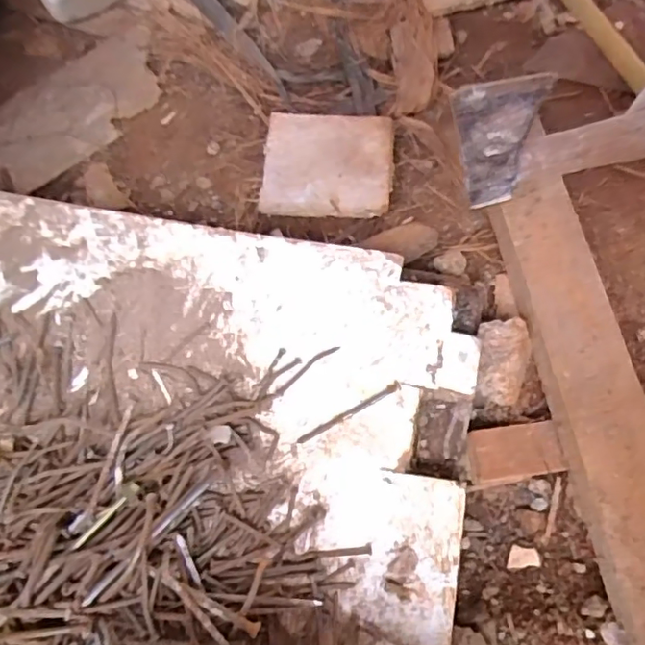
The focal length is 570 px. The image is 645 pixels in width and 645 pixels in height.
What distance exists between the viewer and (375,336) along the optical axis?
0.38m

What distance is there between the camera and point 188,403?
1.235ft

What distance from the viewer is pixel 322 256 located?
40.1cm

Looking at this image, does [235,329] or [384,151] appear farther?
[384,151]

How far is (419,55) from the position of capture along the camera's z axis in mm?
493

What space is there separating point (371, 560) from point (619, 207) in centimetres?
33.5

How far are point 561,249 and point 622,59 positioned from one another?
217 millimetres

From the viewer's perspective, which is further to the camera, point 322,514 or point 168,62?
point 168,62

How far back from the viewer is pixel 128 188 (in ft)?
1.60

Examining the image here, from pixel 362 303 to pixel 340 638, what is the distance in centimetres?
20.7

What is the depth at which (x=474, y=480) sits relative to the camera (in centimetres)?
38.6

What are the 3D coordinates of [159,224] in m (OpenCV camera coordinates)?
(-0.114, -0.069, 0.411)

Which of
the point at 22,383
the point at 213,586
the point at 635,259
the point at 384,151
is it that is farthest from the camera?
the point at 384,151

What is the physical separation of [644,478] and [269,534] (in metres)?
0.24

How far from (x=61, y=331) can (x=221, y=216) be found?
155mm

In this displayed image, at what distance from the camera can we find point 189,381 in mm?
382

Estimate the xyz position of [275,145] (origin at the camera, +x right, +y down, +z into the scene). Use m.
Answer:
(-0.039, -0.150, 0.484)

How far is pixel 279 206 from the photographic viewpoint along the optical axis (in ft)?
1.53

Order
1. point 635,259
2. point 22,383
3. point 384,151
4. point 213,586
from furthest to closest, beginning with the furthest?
point 384,151
point 635,259
point 22,383
point 213,586

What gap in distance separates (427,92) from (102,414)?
1.197 feet

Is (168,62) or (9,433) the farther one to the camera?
(168,62)

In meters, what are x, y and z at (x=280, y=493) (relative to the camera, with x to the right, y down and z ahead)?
(-0.026, 0.107, 0.360)

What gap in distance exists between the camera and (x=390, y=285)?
39.0 cm
